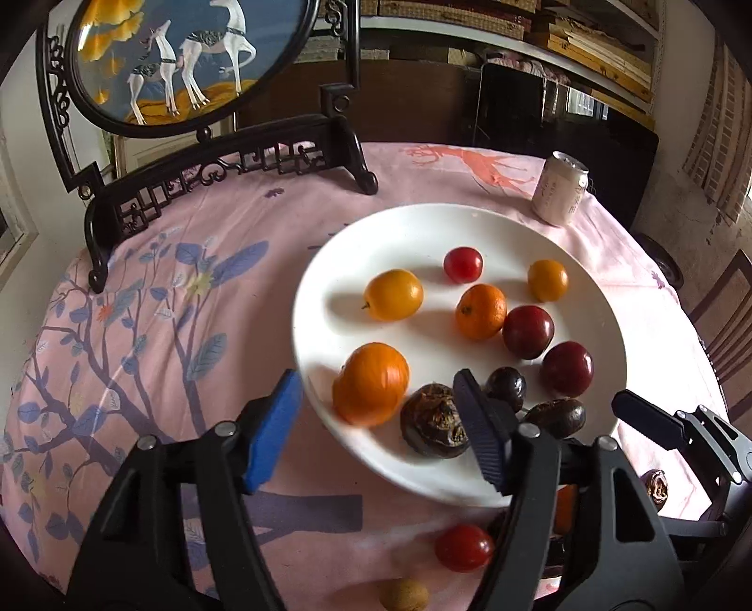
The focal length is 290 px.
Query: If a robot that mixes up left and right were told to grab the one on the left in this view, which of the drink can seen at (x=562, y=183) or the tangerine seen at (x=369, y=389) would it grab? Answer in JSON.
Result: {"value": "the drink can"}
Query: Suppose a leash fixed at the camera lets a toy go as far as the drink can seen at (x=562, y=183) at most. Could the toy get to the tangerine seen at (x=369, y=389)? Answer in JSON.
Result: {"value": "yes"}
Query: Trimming a strip off just one side edge, which side, left or right, would you crop to cut out the drink can seen at (x=562, y=183) but keep the tangerine seen at (x=369, y=389)? Answer in JSON.
Result: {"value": "right"}
Query: Suppose a depth-based mist overlay is applied to the picture. Which of the tangerine seen at (x=369, y=389) or the drink can seen at (x=562, y=183) would be hidden more by the mist? Answer in JSON.
Result: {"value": "the drink can"}
